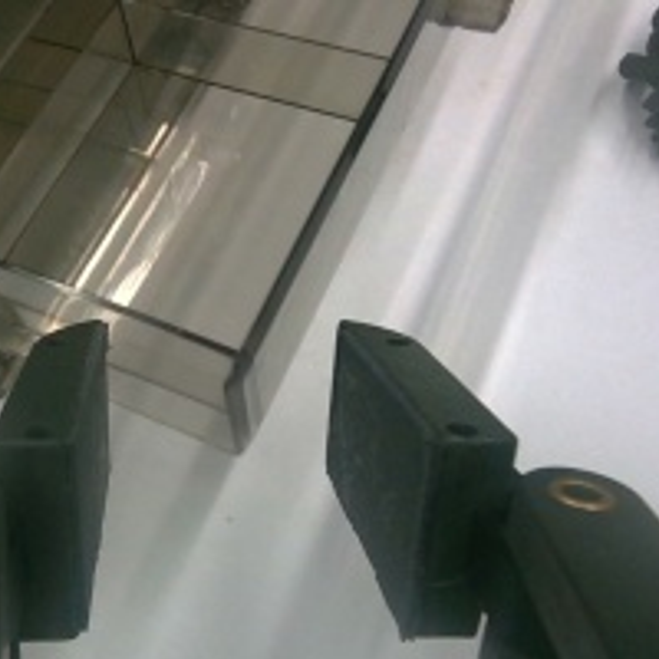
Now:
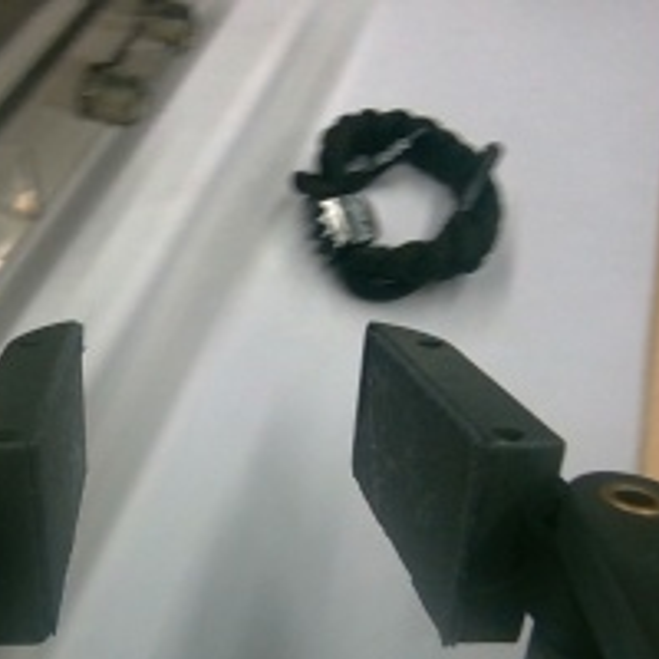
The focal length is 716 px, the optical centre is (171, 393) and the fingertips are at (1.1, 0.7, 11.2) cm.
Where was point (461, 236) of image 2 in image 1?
out of view
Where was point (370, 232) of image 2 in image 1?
out of view
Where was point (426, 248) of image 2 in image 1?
out of view
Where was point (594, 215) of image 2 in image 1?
out of view
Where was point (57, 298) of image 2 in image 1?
[385, 204]
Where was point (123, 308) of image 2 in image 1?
[449, 208]
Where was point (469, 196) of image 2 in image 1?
out of view
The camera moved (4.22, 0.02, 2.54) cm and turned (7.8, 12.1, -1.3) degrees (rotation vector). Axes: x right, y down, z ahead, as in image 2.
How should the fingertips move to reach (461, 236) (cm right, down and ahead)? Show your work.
Same point in image 1: out of view, so can't triangulate
Depth ≈ 15.8 cm
Right of the camera = (x - centre x) · depth / focal length = (461 - 171) · 15.8 / 716 = 6.4 cm
Down from the camera = (y - centre y) · depth / focal length = (236 - 393) · 15.8 / 716 = -3.5 cm
Offset = (right, down, depth) - fingertips = (6.4, -3.5, 15.8) - (1.1, 0.7, 11.2) = (5.3, -4.2, 4.6) cm
If I closed now, would that point be between the fingertips? no
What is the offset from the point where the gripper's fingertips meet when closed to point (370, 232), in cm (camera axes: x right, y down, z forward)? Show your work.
Same point in image 1: out of view, so can't triangulate
Depth ≈ 16.2 cm
Right of the camera = (x - centre x) · depth / focal length = (370 - 171) · 16.2 / 716 = 4.5 cm
Down from the camera = (y - centre y) · depth / focal length = (232 - 393) · 16.2 / 716 = -3.6 cm
Offset = (right, down, depth) - fingertips = (4.5, -3.6, 16.2) - (1.1, 0.7, 11.2) = (3.4, -4.3, 5.0) cm
If I closed now, would that point be between the fingertips? no
